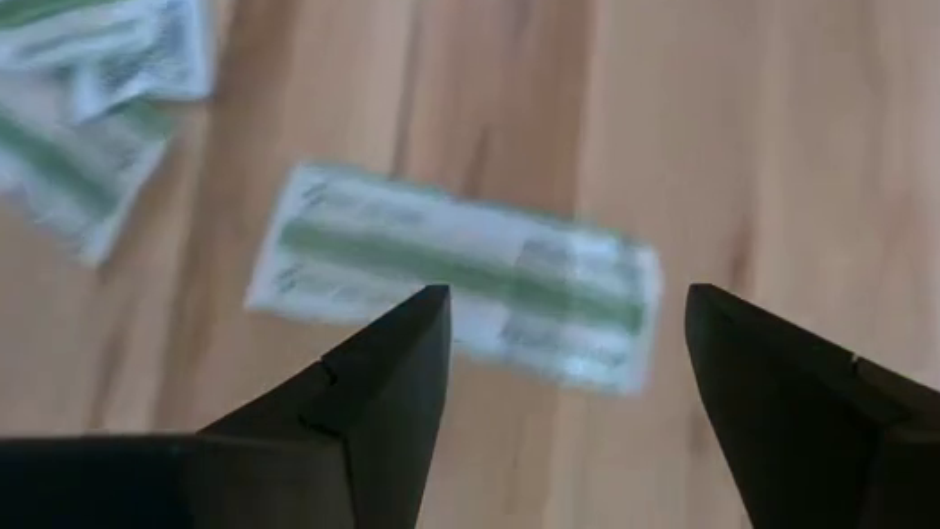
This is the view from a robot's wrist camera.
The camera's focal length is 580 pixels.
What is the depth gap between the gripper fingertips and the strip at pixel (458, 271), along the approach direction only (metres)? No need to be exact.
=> 0.02 metres
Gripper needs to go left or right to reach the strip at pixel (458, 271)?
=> left
